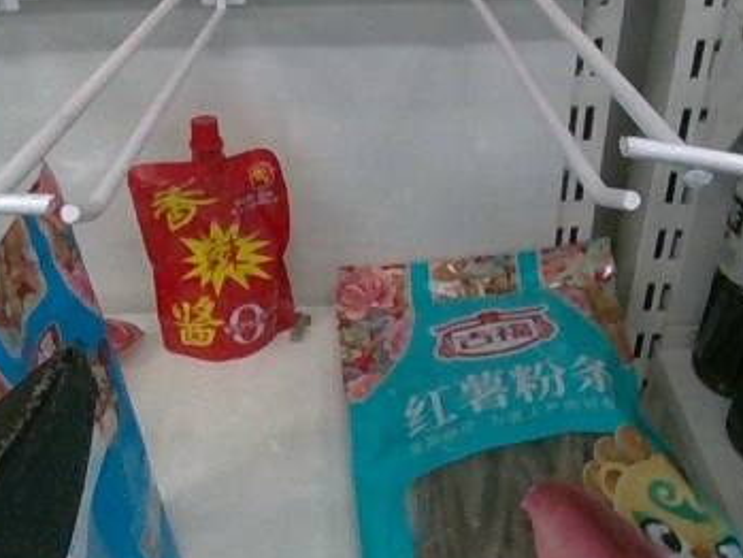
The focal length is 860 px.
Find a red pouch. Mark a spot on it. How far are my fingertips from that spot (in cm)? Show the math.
Where the fingertips would meet: at (438, 387), depth ≈ 10.0 cm
Red pouch: at (209, 211), depth ≈ 54.6 cm
Ahead = object depth - fingertip depth = 54.6 - 10.0 = 44.6 cm
Right of the fingertips ≈ -10.7 cm
Down from the fingertips ≈ -1.1 cm
Total distance = √(ahead² + right² + down²) = √(44.6² + (-10.7)² + (-1.1)²) = 45.9 cm
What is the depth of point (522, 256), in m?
0.617
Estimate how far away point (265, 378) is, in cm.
57.6
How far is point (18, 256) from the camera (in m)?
0.329
